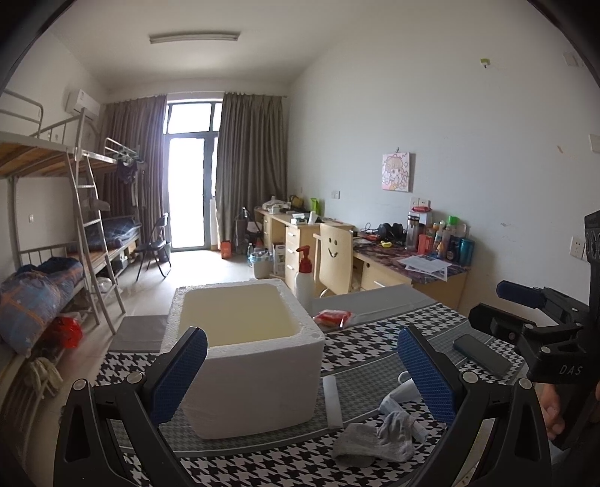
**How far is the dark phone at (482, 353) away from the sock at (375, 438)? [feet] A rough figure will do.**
1

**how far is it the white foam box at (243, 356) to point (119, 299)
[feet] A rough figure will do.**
7

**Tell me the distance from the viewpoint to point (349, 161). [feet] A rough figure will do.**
7

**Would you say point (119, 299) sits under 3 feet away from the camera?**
no

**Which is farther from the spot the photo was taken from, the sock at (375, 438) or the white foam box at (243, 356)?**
sock

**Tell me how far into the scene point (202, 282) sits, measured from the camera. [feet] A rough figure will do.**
8

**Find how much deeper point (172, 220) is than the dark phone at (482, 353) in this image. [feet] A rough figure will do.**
10

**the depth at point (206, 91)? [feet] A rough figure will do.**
9

